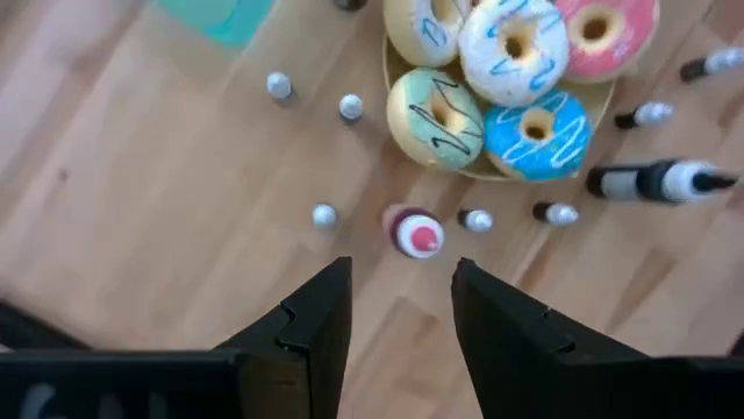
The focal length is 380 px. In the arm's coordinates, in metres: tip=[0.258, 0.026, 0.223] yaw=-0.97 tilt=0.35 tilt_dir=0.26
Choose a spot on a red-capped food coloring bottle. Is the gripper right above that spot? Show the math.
Red-capped food coloring bottle: at (412, 226)
Where the gripper would land: (357, 229)
Error right in the image ≈ 0.029 m
Error up in the image ≈ 0.008 m
Image right, in the arm's axes = (cos(yaw), sin(yaw)) = (cos(-0.97), sin(-0.97)) = (0.565, -0.825)
Image up, in the arm's axes = (-sin(yaw), cos(yaw)) = (0.825, 0.565)
Move = error right * image right + error up * image up = 0.029 * (0.565, -0.825) + 0.008 * (0.825, 0.565) = (0.023, -0.019) m
Goal = tip + move = (0.258, 0.026) + (0.023, -0.019) = (0.281, 0.007) m
Distance to move = sqrt(0.023^2 + (-0.019)^2) = 0.030 m
Lined up (within 0.02 m)? 0.030 >= 0.02, so no
